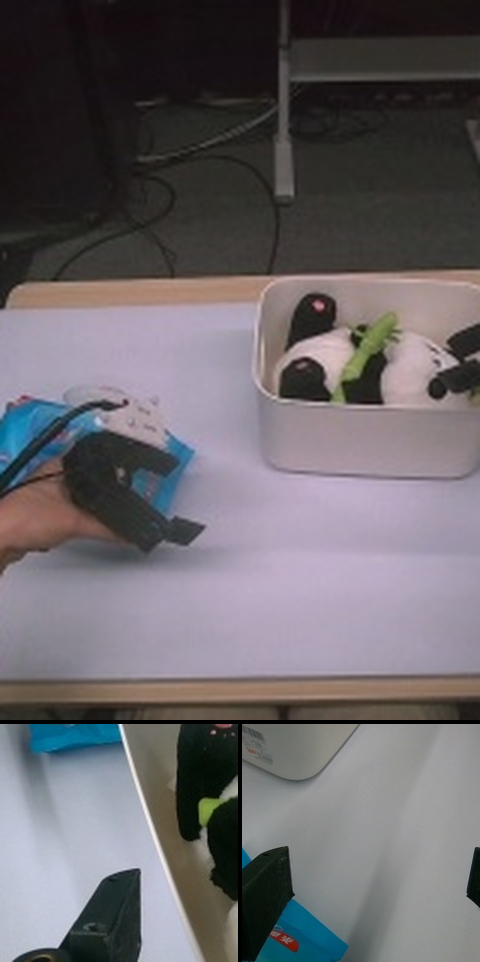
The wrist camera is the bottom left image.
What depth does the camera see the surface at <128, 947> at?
3.3 in
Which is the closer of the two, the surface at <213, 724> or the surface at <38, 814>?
the surface at <213, 724>
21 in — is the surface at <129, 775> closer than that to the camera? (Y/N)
Y
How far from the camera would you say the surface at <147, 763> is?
10.6 in
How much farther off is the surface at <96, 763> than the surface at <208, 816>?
7.6 in
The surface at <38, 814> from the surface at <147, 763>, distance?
6.5 in
